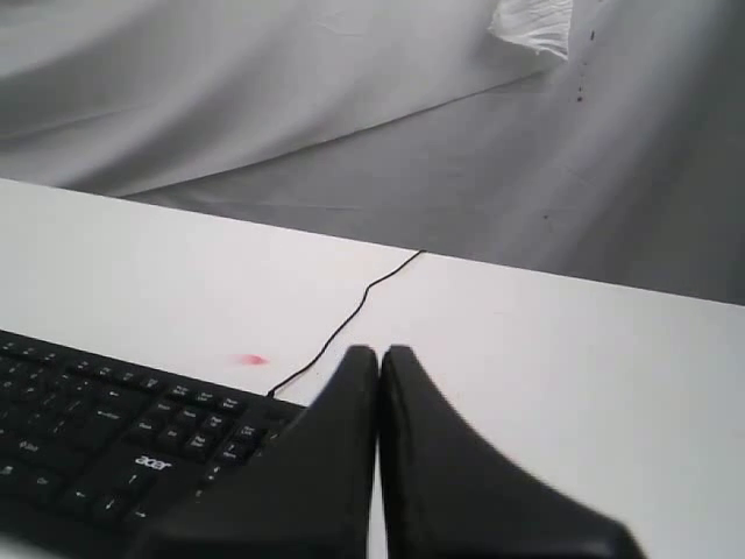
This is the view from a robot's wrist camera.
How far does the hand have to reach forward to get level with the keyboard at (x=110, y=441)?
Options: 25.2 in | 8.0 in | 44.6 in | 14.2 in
8.0 in
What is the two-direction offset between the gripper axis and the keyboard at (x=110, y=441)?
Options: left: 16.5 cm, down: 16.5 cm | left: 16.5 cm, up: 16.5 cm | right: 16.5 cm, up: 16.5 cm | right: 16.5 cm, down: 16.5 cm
left: 16.5 cm, down: 16.5 cm
